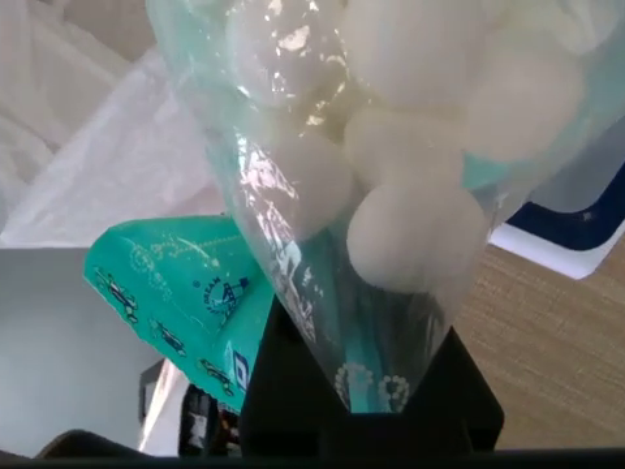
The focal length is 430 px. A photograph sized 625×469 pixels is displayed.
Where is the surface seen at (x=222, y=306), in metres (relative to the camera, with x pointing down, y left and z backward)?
(0.019, 0.024, -0.112)

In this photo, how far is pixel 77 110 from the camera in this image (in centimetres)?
25.1

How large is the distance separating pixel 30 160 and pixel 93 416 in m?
1.40

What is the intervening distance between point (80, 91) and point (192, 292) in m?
0.20

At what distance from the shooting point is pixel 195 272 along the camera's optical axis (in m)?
0.11

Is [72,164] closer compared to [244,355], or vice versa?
[244,355]

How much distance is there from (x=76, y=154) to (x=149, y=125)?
3.3 cm

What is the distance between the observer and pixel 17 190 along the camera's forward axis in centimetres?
22.0

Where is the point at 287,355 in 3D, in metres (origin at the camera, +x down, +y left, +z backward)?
(0.022, 0.005, -0.077)

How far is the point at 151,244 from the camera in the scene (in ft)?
0.35

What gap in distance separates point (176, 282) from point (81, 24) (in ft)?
0.75

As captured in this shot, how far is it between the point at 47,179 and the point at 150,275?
0.10m

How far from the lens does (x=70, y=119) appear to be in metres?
0.25

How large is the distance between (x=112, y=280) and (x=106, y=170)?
81 mm

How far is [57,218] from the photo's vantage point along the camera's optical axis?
0.19 m

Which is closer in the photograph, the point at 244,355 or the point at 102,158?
the point at 244,355

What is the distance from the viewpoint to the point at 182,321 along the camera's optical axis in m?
0.11

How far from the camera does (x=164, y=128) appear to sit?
162 millimetres

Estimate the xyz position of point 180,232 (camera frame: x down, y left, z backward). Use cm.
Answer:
(0.0, 3.4, -11.0)

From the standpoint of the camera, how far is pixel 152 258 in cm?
10.7
